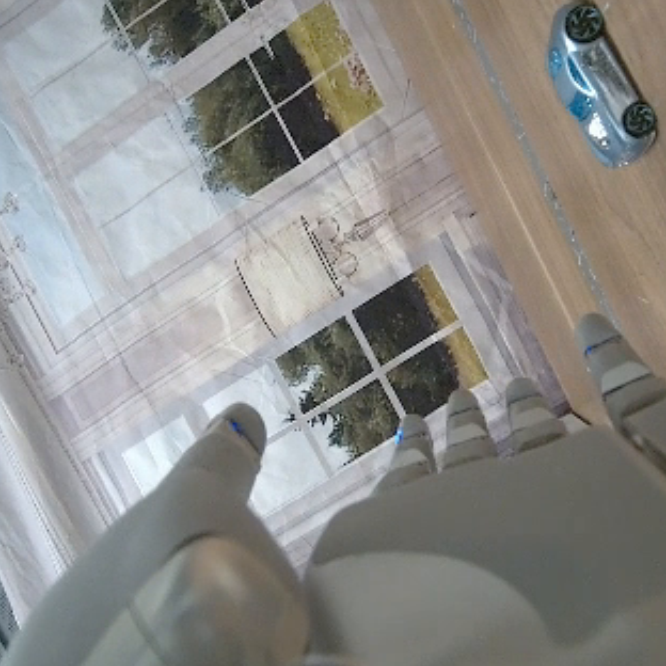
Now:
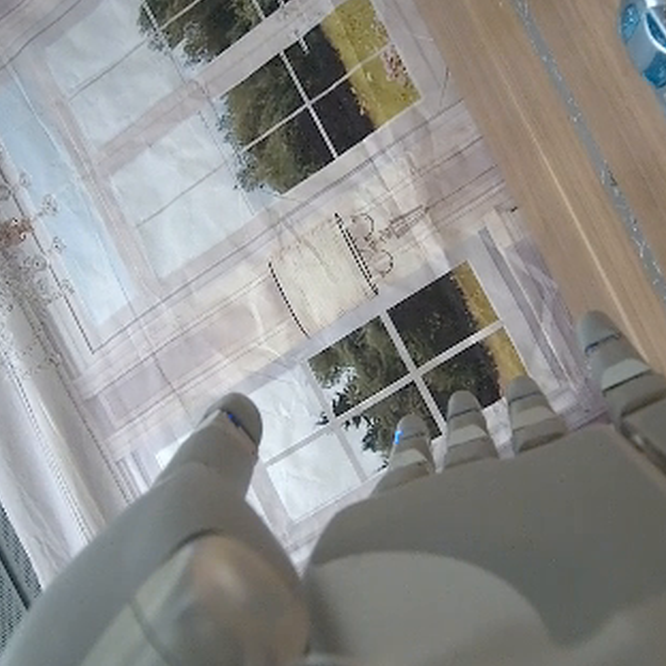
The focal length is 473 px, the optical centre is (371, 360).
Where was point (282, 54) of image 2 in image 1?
[248, 58]
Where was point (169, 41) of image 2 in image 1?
[133, 41]
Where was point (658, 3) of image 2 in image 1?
[577, 49]
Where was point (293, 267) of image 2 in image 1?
[260, 269]
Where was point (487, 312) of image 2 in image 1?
[447, 313]
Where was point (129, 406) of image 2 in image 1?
[95, 406]
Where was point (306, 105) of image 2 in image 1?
[272, 109]
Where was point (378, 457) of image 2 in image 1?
[344, 453]
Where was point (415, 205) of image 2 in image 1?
[378, 210]
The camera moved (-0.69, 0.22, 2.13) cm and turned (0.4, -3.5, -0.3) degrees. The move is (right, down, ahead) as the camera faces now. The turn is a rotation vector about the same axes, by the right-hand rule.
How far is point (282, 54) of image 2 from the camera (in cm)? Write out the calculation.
Same point in image 1: (248, 58)
Lens distortion: small, but non-square pixels can throw off triangulation
Depth ~ 58.2 cm
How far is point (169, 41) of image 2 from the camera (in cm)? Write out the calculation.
Same point in image 1: (133, 41)
Lens distortion: small, but non-square pixels can throw off triangulation
Depth ~ 60.3 cm
